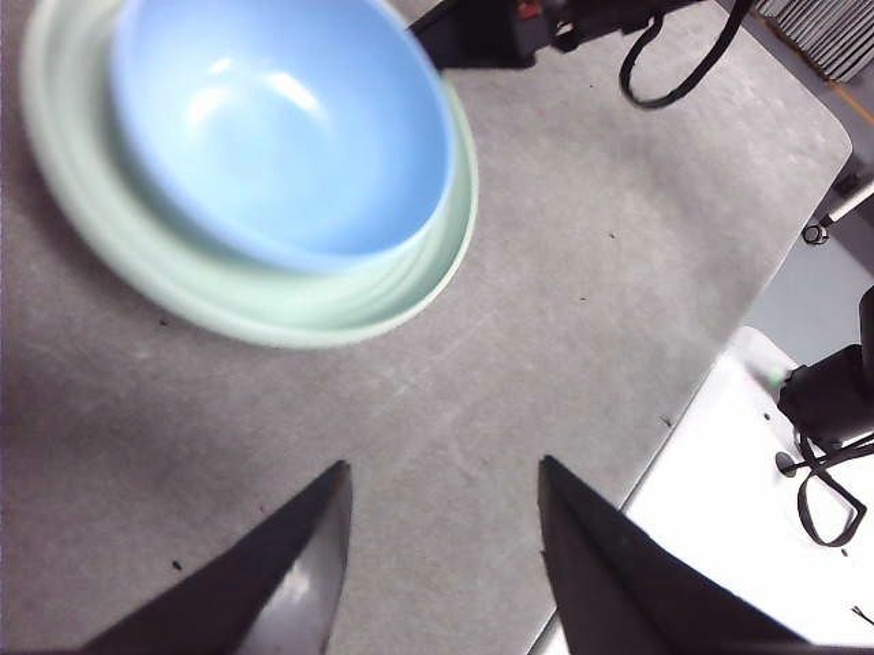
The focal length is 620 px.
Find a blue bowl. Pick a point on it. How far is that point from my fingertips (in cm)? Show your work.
Where the fingertips would meet: pixel (452, 477), depth ≈ 12.3 cm
Blue bowl: pixel (290, 122), depth ≈ 32.9 cm
Forward = object depth - fingertip depth = 32.9 - 12.3 = 20.6 cm
Right of the fingertips ≈ -8.4 cm
Down from the fingertips ≈ -13.9 cm
Distance = √(forward² + right² + down²) = √(20.6² + (-8.4)² + (-13.9)²) = 26.2 cm
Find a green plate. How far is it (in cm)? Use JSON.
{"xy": [250, 300], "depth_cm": 30.1}
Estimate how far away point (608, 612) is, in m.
0.08
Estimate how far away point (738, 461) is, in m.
0.45
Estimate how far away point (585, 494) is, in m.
0.10
